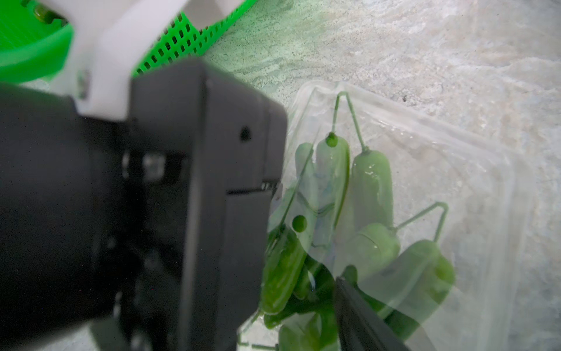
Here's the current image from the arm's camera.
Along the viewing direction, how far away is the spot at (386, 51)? Looks like 20.4 cm.
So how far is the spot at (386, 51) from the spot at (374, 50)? Best guess: 1.2 cm.
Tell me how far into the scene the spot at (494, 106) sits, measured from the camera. It's about 18.7 cm away.
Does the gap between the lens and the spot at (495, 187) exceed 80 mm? yes
